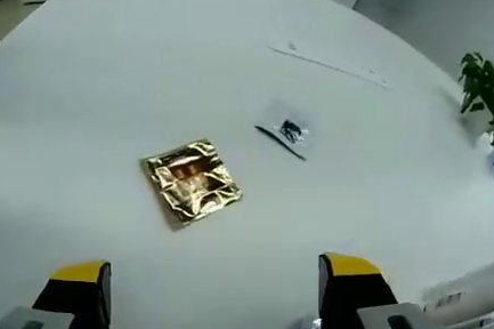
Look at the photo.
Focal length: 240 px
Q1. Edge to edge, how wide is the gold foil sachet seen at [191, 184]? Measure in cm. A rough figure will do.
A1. 6 centimetres

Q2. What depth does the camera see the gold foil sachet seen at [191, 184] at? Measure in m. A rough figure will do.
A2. 0.19 metres

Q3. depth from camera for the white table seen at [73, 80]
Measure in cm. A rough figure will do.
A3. 23 centimetres

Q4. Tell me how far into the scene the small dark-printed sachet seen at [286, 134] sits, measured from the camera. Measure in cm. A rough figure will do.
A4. 24 centimetres

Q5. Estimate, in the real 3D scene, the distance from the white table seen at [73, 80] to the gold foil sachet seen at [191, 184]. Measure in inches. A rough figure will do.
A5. 7 inches

